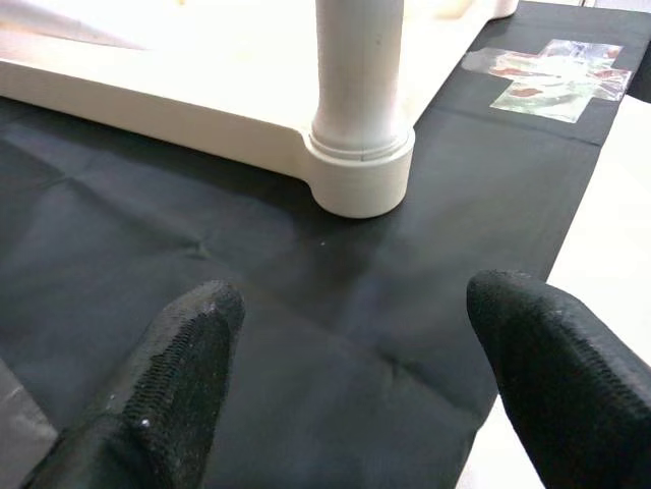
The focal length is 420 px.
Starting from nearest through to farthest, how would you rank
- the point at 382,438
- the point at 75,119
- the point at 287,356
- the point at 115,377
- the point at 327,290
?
the point at 115,377 < the point at 382,438 < the point at 287,356 < the point at 327,290 < the point at 75,119

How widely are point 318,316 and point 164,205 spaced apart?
114mm

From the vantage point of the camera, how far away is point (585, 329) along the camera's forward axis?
6.5cm

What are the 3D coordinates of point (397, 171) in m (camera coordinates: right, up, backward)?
(0.031, 0.034, -0.188)

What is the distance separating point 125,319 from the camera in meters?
0.169

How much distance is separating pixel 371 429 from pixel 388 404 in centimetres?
1.0

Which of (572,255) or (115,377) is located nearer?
(115,377)

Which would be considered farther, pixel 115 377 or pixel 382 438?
pixel 382 438

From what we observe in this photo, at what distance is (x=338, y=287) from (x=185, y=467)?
0.119 m

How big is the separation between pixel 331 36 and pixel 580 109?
227 mm

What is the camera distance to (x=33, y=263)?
0.638 feet

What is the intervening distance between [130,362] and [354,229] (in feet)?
0.489

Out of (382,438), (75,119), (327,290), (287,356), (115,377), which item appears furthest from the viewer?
(75,119)

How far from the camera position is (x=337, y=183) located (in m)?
0.194

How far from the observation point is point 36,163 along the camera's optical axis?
0.258 metres

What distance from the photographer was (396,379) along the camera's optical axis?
5.81 inches

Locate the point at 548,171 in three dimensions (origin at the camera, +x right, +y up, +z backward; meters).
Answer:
(0.129, 0.044, -0.240)

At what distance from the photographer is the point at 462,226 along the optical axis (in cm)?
20.6

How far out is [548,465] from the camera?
7.1cm

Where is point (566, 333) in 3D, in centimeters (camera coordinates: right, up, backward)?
(3.9, -1.4, -6.7)

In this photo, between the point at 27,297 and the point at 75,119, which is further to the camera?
the point at 75,119

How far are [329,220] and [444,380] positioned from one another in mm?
98

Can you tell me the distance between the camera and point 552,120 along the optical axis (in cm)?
28.2
